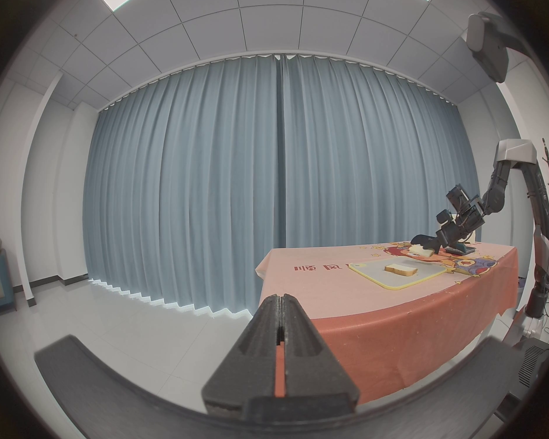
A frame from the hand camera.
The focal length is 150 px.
[request] Tell me how far into the scene the point at (216,263) sits, measured from the camera. Tell me briefly.
[reply] Somewhere near 1.30 m.
[request] What is the depth value of the point at (247,274)? Tell me briefly.
[reply] Roughly 1.26 m from the viewpoint.
[request] distance from camera to the point at (165,255)? Answer in a sentence.
[reply] The point at (165,255) sits about 1.30 m away.
[request] What distance separates the point at (216,263) from the point at (247,274)? Tell me briefly.
[reply] ~0.31 m
[request] how far apart the point at (165,255) and the point at (190,282)
Answer in a sentence.
[reply] It's about 0.37 m.
[request] So how far away from us is the point at (168,241) in this picture? Tell me briefly.
[reply] Approximately 1.30 m.
